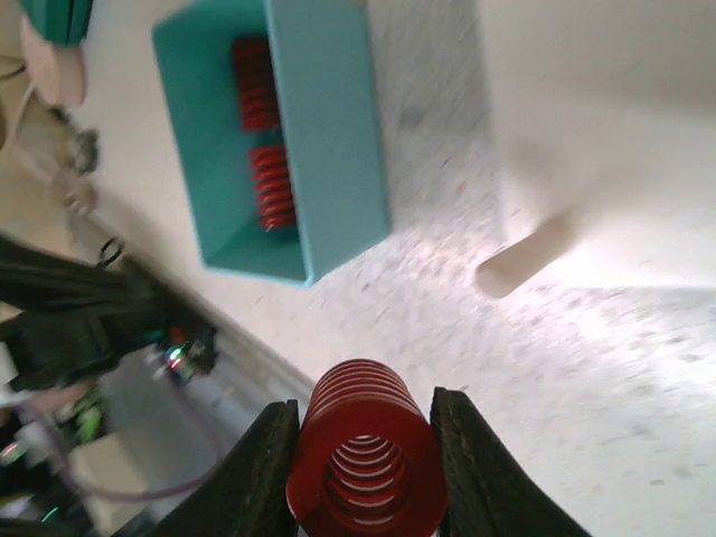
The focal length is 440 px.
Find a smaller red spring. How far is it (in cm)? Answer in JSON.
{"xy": [270, 165], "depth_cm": 28.4}
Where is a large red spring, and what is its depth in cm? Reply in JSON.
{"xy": [366, 476], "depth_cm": 9.2}
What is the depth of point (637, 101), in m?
0.161
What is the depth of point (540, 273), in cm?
20.5
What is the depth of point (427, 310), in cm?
25.9
